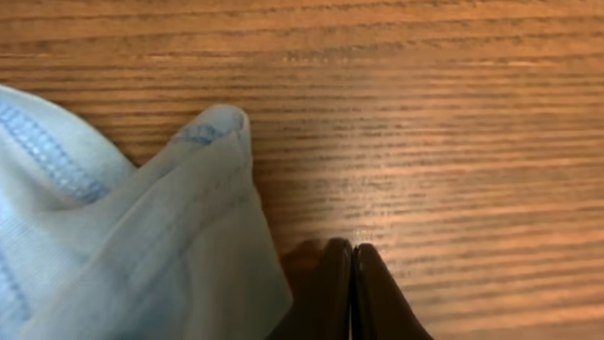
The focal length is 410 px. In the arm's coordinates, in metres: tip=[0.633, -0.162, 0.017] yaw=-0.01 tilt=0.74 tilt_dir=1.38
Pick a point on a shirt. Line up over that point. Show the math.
Shirt: pixel (102, 240)
Where the gripper would land: (341, 255)
Offset right in the image ≈ -0.060 m
Offset up in the image ≈ 0.003 m
Image right, in the arm's axes = (cos(yaw), sin(yaw)) = (cos(-0.01), sin(-0.01)) = (1.000, -0.010)
Image up, in the arm's axes = (-sin(yaw), cos(yaw)) = (0.010, 1.000)
Move = offset right · image right + offset up · image up = -0.060 · (1.000, -0.010) + 0.003 · (0.010, 1.000) = (-0.060, 0.004) m
New position = tip + move = (0.633, -0.162) + (-0.060, 0.004) = (0.573, -0.158) m
Length of the move = √((-0.060)² + 0.004²) = 0.060 m
Lined up already (within 0.02 m)? 0.060 ≥ 0.02, so no
